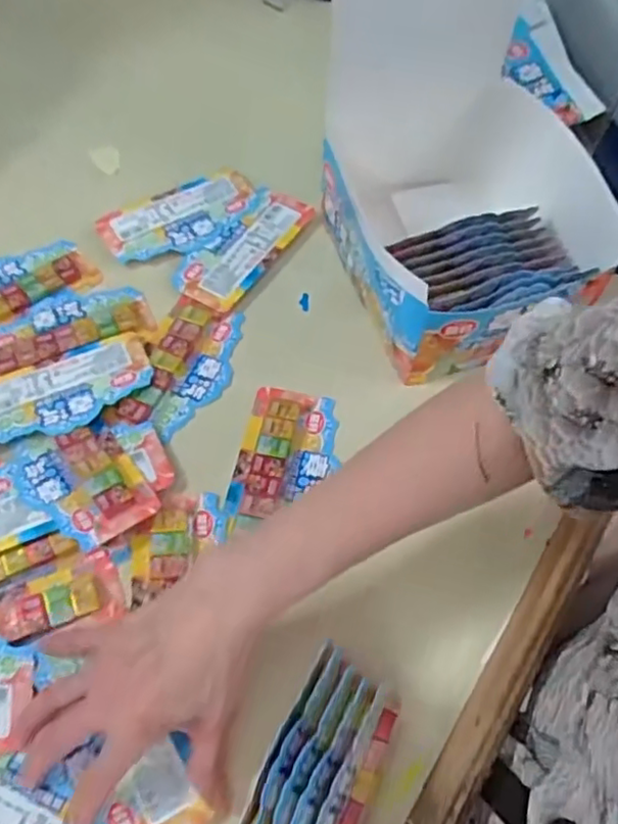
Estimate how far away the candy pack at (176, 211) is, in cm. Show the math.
Endpoints: (108, 249), (255, 190)
Real size ≈ 14.7 cm
Apparent size = sqrt((255 - 108)^2 + (249 - 190)^2) = 158 px
Focal length ≈ 650 px
Distance from the camera = focal length * real size / apparent size = 650 * 14.7 / 158 = 60.5 cm
